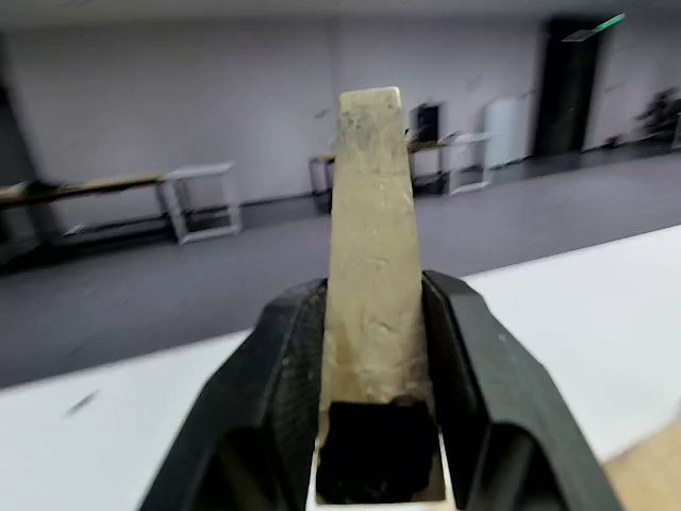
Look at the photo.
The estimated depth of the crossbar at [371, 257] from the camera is 3.6 inches.
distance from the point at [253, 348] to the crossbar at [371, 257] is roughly 1.7 inches
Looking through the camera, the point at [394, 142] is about 4.6 inches away.
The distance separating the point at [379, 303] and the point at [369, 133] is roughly 2.7 inches.
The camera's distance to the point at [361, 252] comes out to 3.7 inches.
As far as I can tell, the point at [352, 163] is 4.4 inches from the camera.
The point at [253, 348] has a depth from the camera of 2.5 inches.
